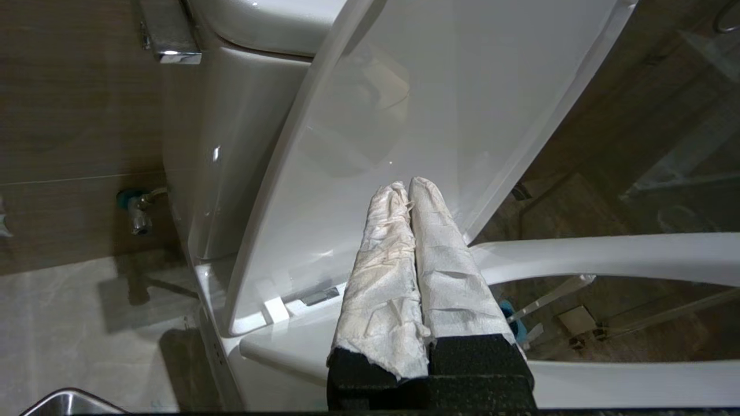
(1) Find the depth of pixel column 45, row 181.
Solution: around 56.1 cm
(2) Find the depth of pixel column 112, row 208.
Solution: around 66.4 cm
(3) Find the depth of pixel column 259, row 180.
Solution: around 33.0 cm
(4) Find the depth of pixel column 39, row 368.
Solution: around 63.0 cm
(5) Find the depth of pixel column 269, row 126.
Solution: around 27.8 cm
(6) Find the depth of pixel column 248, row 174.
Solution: around 31.9 cm
